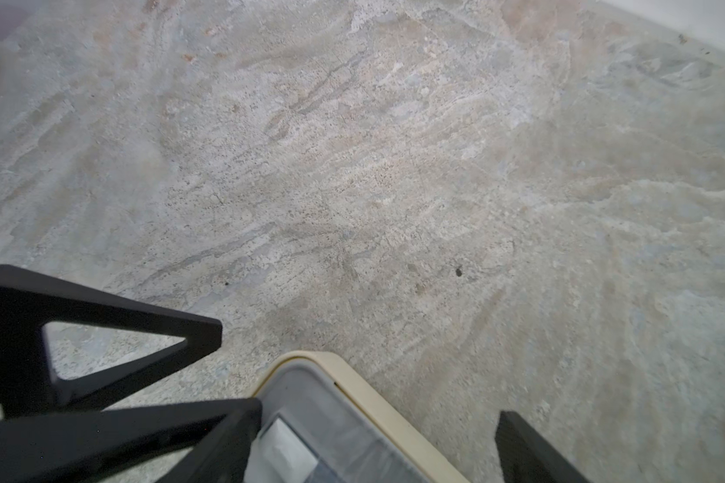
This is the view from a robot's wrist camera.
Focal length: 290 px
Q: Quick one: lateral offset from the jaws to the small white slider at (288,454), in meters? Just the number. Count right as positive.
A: -0.033
